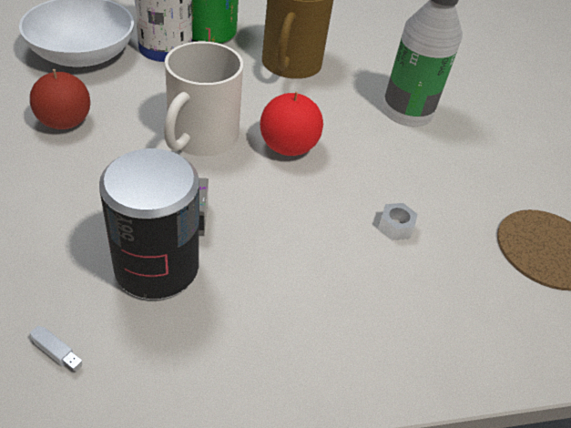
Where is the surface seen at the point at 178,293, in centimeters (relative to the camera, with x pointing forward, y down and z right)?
(48.3, 6.7, -9.1)

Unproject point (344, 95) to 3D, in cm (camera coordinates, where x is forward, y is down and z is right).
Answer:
(71.4, -14.8, 7.3)

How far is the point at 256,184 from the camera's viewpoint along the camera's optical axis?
0.59 m

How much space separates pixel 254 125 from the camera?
0.66 m

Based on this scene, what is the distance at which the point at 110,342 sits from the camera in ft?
1.48

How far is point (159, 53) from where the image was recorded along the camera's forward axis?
71.3 centimetres

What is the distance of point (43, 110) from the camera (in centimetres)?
57.8

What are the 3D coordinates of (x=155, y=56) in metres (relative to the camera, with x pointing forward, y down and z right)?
(0.717, -0.200, -0.165)

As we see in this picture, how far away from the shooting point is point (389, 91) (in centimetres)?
67.7

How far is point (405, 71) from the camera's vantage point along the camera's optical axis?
0.64m

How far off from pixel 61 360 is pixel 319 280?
22.3 centimetres

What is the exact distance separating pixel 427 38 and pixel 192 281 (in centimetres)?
35.2

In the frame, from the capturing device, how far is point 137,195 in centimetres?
41.1

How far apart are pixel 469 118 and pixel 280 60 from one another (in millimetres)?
242

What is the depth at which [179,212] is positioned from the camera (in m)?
0.41

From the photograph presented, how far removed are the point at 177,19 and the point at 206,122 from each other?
188 mm

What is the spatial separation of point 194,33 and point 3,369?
490mm
